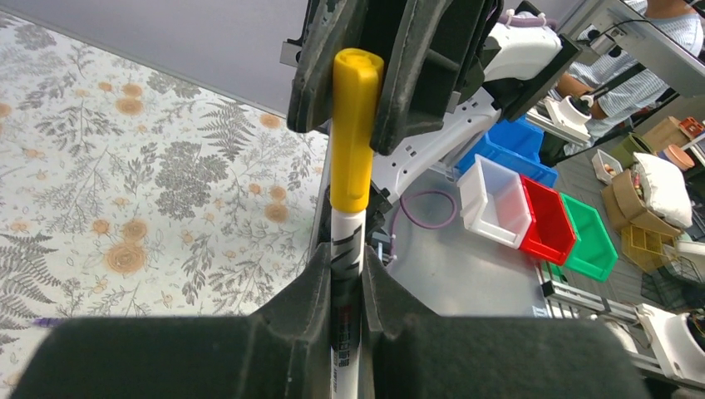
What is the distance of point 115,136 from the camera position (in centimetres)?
54.9

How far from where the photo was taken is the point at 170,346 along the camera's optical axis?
0.033 m

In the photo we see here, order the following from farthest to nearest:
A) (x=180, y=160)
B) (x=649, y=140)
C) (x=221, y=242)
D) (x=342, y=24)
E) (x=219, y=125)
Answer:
(x=649, y=140) → (x=219, y=125) → (x=180, y=160) → (x=221, y=242) → (x=342, y=24)

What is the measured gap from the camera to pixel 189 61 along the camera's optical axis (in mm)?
720

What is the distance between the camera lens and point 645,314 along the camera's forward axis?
2.564 ft

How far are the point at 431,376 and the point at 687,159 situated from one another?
4.459m

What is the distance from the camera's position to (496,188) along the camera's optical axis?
830mm

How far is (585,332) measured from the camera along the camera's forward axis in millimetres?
35

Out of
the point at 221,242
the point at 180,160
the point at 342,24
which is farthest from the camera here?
the point at 180,160

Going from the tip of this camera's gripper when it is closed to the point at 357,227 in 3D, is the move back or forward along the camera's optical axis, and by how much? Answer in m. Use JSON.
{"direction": "back", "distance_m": 0.046}

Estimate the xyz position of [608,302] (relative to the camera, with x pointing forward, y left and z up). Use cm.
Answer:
(77.9, -56.1, -22.0)

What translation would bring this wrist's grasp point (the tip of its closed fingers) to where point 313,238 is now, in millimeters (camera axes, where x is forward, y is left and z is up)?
(443, 65, -40)

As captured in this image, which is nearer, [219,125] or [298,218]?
[298,218]

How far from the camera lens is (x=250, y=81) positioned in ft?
2.467

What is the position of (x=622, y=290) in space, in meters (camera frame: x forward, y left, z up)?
(2.525, -1.914, -0.623)

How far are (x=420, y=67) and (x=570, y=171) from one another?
3.693 meters

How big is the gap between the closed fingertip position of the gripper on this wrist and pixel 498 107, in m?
0.398

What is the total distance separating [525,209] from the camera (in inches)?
29.41

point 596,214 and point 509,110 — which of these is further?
point 596,214

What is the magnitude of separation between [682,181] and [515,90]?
12.165ft

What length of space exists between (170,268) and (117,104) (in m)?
0.312

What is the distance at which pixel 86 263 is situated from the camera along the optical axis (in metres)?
0.434

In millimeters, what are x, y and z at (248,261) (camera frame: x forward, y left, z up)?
(522, 154, -85)

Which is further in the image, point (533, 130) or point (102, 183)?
point (533, 130)

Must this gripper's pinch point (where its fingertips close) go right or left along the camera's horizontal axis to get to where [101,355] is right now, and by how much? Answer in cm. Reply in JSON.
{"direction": "left", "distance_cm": 2.1}

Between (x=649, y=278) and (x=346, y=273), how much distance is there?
11.723 ft

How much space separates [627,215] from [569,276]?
2711 millimetres
